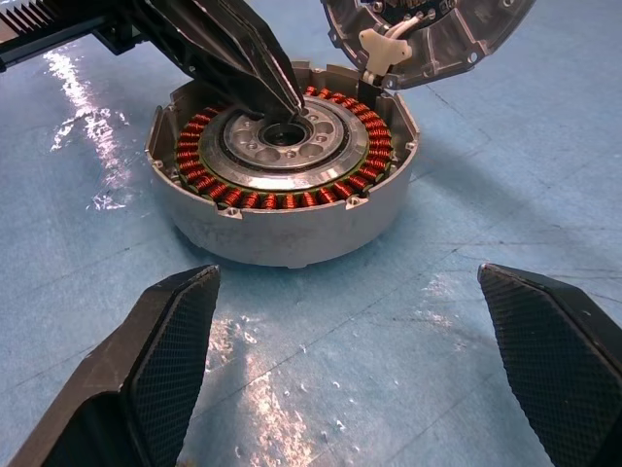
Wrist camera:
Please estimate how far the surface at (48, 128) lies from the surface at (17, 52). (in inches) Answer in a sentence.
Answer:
The surface at (48, 128) and the surface at (17, 52) are 3.2 inches apart.
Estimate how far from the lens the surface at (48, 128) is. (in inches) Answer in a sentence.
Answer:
Along the camera's viewing axis, the surface at (48, 128) is 7.7 inches out.
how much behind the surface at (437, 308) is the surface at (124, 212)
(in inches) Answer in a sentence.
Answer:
Taking the surface at (437, 308) as the reference, the surface at (124, 212) is farther away by 1.1 inches.
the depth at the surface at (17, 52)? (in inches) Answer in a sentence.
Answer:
The camera is separated from the surface at (17, 52) by 4.9 inches.
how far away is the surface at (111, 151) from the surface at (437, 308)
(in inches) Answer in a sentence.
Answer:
The surface at (437, 308) and the surface at (111, 151) are 6.3 inches apart.
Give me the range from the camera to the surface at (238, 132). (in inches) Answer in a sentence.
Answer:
Seen from the camera, the surface at (238, 132) lies at a depth of 5.6 inches.
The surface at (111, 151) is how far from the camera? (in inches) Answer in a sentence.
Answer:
As far as I can tell, the surface at (111, 151) is 7.2 inches from the camera.
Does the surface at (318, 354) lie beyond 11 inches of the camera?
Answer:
nope
